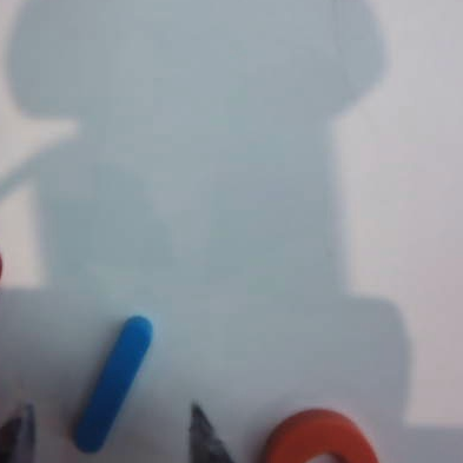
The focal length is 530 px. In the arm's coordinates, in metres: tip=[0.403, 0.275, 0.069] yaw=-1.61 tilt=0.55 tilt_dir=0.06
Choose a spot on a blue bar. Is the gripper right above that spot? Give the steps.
Blue bar: pixel (113, 381)
Spot straight below the gripper: (128, 371)
Error right in the picture ≈ -0.003 m
Error up in the picture ≈ -0.003 m
Picture right, in the arm's axes = (cos(yaw), sin(yaw)) = (cos(-1.61), sin(-1.61)) = (-0.039, -0.999)
Picture up, in the arm's axes = (-sin(yaw), cos(yaw)) = (0.999, -0.039)
Move = error right × picture right + error up × picture up = -0.003 × (-0.039, -0.999) + (-0.003) × (0.999, -0.039) = (-0.003, 0.003) m
Goal = tip + move = (0.403, 0.275) + (-0.003, 0.003) = (0.400, 0.278) m
Length of the move = √((-0.003)² + 0.003²) = 0.004 m
Lined up (within 0.02 m)? 0.004 < 0.02, so yes
